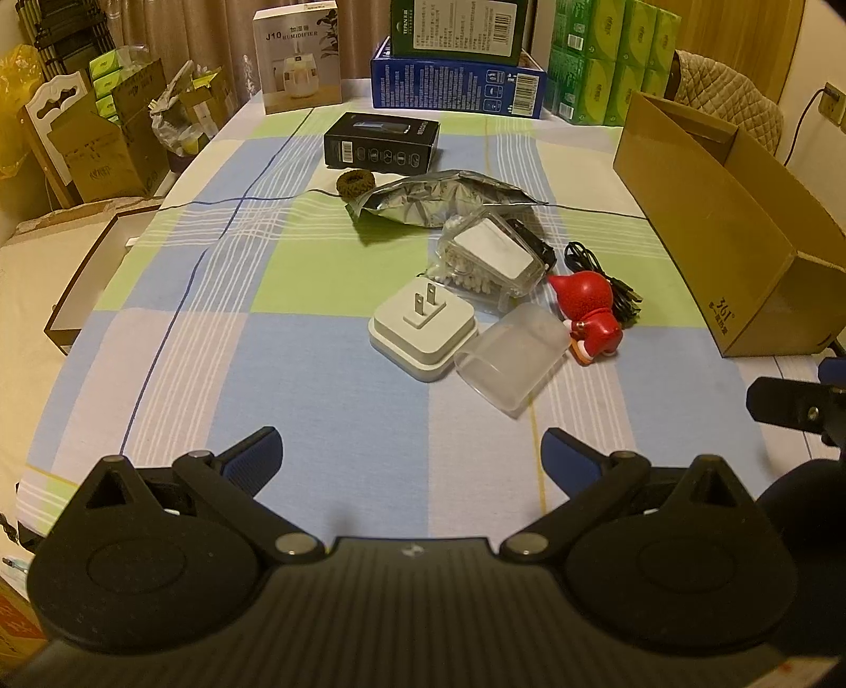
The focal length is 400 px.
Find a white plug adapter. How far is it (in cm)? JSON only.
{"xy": [421, 326], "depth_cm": 26.5}
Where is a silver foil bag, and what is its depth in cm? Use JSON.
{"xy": [430, 199], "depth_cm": 35.3}
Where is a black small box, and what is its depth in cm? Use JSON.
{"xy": [362, 139], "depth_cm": 41.0}
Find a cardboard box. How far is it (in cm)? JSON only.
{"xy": [729, 230], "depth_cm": 26.3}
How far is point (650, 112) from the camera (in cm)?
36.1
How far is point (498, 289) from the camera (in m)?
0.297
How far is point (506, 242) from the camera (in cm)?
30.7
